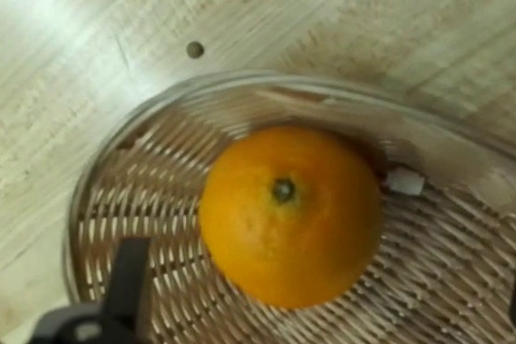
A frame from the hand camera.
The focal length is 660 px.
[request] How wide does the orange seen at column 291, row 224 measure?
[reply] Somewhere near 0.057 m.
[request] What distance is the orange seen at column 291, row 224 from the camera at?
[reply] The depth is 0.192 m.
